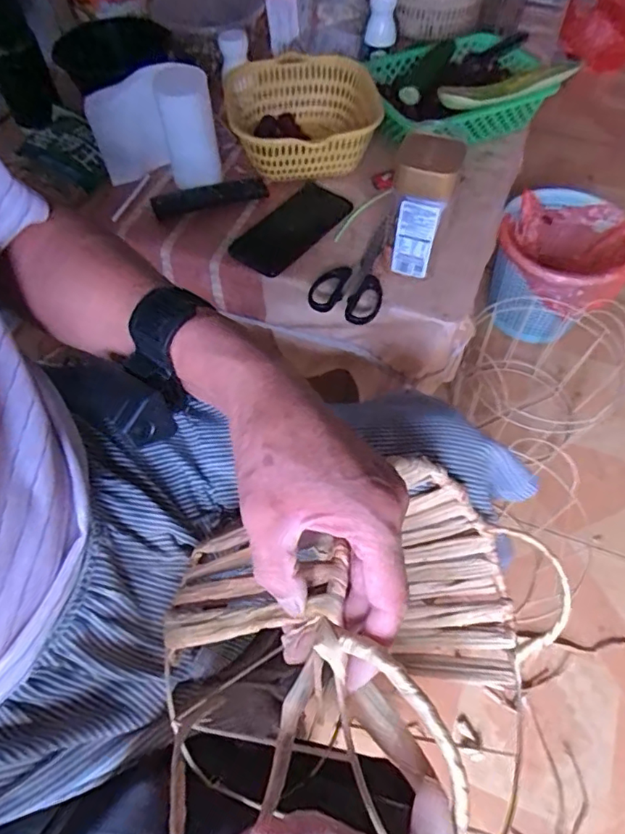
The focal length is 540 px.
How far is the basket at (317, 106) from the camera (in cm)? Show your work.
Edges: (224, 113), (384, 113)
True size across the line of sight ~ 21.7 cm
Size in the image = 384 - 224 = 160 px
Depth = focal length * true size / size in the image = 540 * 21.7 / 160 = 73.2 cm
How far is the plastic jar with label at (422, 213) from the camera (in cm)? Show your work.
Edges: (437, 135), (396, 274)
True size across the line of sight ~ 15.6 cm
Size in the image = sqrt((437 - 396)**2 + (274 - 135)**2) = 145 px
Depth = focal length * true size / size in the image = 540 * 15.6 / 145 = 58.1 cm
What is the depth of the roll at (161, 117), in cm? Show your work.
Edges: (87, 118), (213, 118)
True size across the line of sight ~ 16.1 cm
Size in the image = 213 - 87 = 126 px
Depth = focal length * true size / size in the image = 540 * 16.1 / 126 = 69.0 cm
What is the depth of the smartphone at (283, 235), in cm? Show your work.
Edges: (245, 266), (337, 194)
True size across the line of sight ~ 14.6 cm
Size in the image = sqrt((337 - 245)**2 + (266 - 194)**2) = 117 px
Depth = focal length * true size / size in the image = 540 * 14.6 / 117 = 67.4 cm
